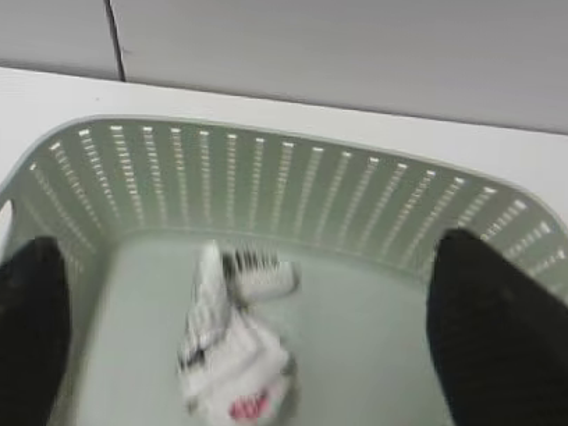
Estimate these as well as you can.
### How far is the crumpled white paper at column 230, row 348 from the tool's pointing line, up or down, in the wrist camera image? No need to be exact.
Down by 11 cm.

